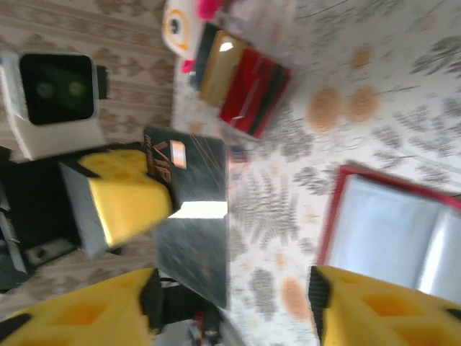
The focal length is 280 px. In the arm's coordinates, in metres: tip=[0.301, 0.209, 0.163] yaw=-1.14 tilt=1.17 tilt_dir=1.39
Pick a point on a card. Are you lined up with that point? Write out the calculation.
Card: at (191, 216)
Going straight down, the gripper lands at: (456, 245)
Offset right in the image ≈ -0.041 m
Offset up in the image ≈ 0.020 m
Image right, in the arm's axes = (cos(yaw), sin(yaw)) = (cos(-1.14), sin(-1.14)) = (0.418, -0.909)
Image up, in the arm's axes = (-sin(yaw), cos(yaw)) = (0.909, 0.418)
Move = offset right · image right + offset up · image up = -0.041 · (0.418, -0.909) + 0.020 · (0.909, 0.418) = (0.001, 0.046) m
Goal = tip + move = (0.301, 0.209) + (0.001, 0.046) = (0.302, 0.255) m
Distance to move = √(0.001² + 0.046²) = 0.046 m
Lined up (within 0.02 m)? 0.046 ≥ 0.02, so no
